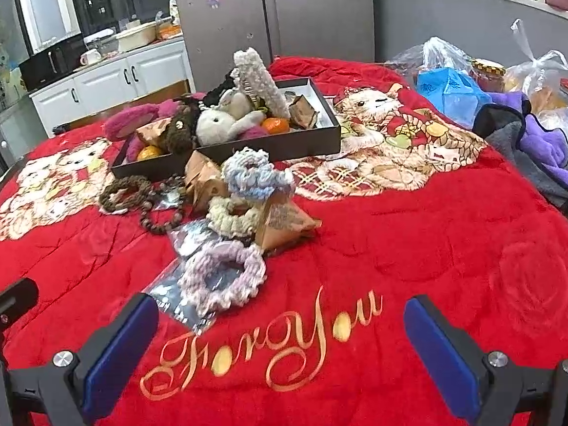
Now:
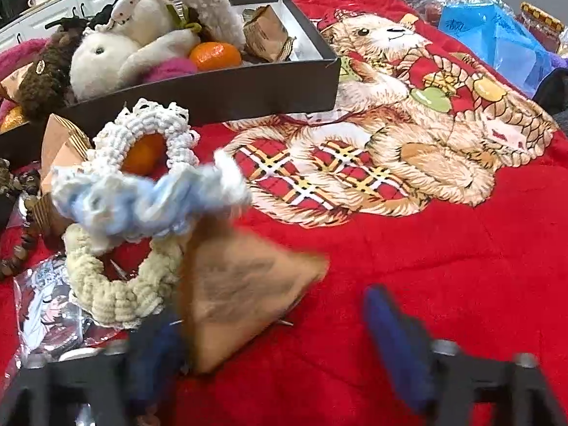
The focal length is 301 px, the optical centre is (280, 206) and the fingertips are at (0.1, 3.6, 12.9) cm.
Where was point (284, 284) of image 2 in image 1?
[301, 220]
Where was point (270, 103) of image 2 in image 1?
[306, 150]
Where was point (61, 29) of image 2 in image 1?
[182, 103]
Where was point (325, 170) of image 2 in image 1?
[334, 179]
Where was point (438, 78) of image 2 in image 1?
[404, 128]
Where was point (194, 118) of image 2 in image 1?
[270, 158]
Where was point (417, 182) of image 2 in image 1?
[379, 182]
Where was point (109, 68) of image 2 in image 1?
[222, 130]
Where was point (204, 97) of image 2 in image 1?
[273, 147]
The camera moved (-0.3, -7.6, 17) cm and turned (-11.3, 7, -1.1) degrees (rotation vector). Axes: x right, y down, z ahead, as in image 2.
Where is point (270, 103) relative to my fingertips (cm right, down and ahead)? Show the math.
In image 1: (306, 150)
Lens distortion: too large to triangulate
Depth by eye ~ 18.6 cm
Right of the camera ~ -0.6 cm
Down from the camera ~ -6.6 cm
From the fingertips = (right, down, depth) - fingertips = (-0.6, -6.6, 18.6) - (0.1, 3.6, 12.9) = (-0.7, -10.2, 5.7) cm
Between the fingers? no
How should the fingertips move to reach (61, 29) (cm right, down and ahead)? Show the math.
In image 1: (182, 103)
Lens distortion: too large to triangulate
Depth by eye ~ 15.6 cm
Right of the camera ~ -17.1 cm
Down from the camera ~ -13.8 cm
From the fingertips = (right, down, depth) - fingertips = (-17.1, -13.8, 15.6) - (0.1, 3.6, 12.9) = (-17.2, -17.4, 2.7) cm
Between the fingers? no
